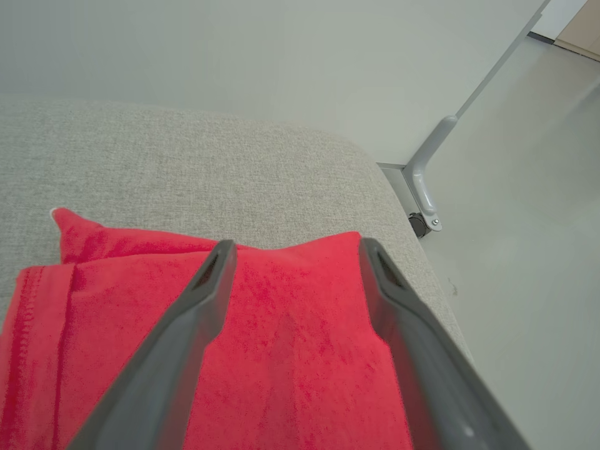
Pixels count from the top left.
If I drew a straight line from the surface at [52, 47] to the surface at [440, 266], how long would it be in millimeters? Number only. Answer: 862
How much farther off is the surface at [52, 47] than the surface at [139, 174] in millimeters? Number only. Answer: 222
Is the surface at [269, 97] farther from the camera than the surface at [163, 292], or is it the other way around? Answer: surface at [269, 97]
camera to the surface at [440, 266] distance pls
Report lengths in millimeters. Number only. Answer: 744
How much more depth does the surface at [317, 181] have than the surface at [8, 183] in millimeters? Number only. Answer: 102
